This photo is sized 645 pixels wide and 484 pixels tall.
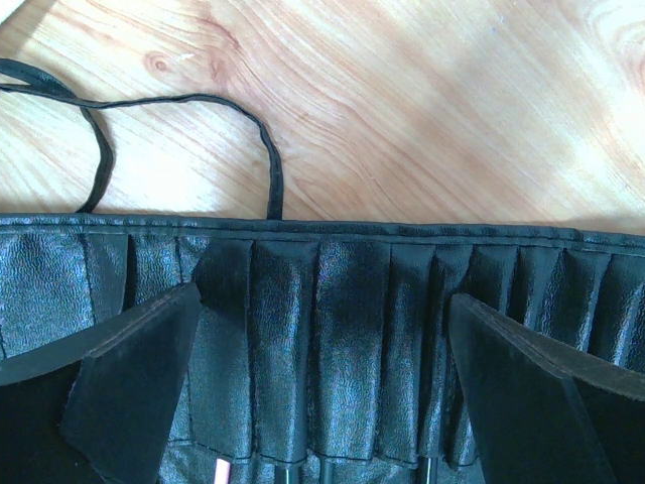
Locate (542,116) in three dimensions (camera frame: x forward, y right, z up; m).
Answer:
(0.136, 0.069, 0.039)

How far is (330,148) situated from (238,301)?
0.059m

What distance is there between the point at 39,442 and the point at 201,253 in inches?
3.25

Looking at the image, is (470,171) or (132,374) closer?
(132,374)

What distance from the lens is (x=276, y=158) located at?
14.1 cm

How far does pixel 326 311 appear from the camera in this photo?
0.478 ft

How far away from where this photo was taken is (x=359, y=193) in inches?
5.67

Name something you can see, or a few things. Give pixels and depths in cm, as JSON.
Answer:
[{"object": "black pleated fabric case", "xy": [344, 292], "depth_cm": 14.4}]

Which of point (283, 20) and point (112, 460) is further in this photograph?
point (283, 20)

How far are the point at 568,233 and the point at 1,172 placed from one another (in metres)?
0.190

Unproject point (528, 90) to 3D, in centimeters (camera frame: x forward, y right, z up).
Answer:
(13.4, 6.4, 4.7)

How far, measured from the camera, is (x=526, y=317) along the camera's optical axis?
141 mm

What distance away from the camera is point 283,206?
0.146 meters

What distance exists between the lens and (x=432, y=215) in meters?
0.145

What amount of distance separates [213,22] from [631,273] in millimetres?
152

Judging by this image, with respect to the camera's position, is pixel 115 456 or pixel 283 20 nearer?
pixel 115 456

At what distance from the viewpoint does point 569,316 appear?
14.1cm

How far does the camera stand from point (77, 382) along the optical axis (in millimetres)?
77
